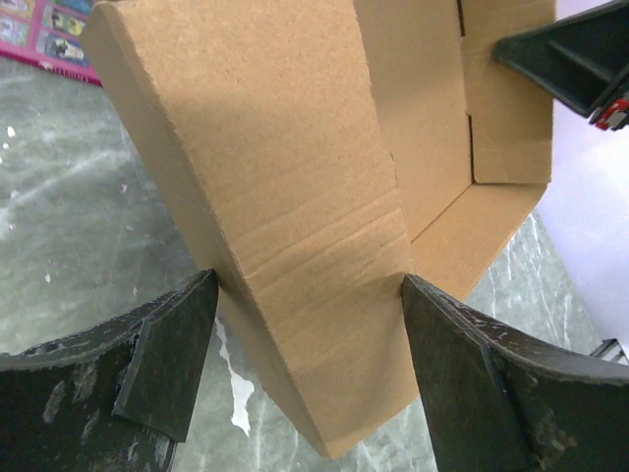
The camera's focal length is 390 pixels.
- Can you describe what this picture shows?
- Two dark gripper fingers hold a brown cardboard box over a speckled grey-green surface, with part of another dark tool at the upper right and a pink printed item at the upper left.
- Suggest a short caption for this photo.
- Gripper holding an open cardboard box
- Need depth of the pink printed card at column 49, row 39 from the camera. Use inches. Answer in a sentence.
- The camera depth at the pink printed card at column 49, row 39 is 10.5 in.
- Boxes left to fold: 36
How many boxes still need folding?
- 36 boxes
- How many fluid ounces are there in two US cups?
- Two US cups hold 16 US fluid ounces.
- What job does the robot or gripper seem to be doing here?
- It seems to be handling or folding a cardboard box.
